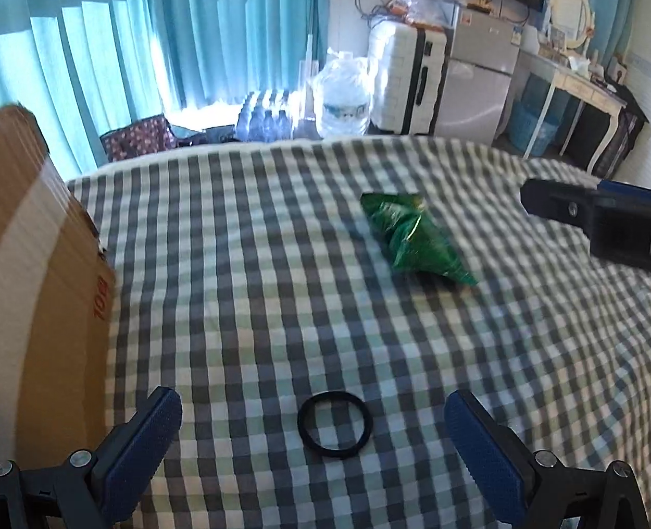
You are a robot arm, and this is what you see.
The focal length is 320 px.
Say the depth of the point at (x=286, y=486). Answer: 12.9 cm
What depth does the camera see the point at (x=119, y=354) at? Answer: 16.1 cm
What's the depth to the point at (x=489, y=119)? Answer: 144.4 cm
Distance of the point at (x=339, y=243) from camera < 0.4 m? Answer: yep
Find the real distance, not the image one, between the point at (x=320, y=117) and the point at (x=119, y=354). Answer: 154.5 cm
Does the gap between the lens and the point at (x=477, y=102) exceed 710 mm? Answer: yep
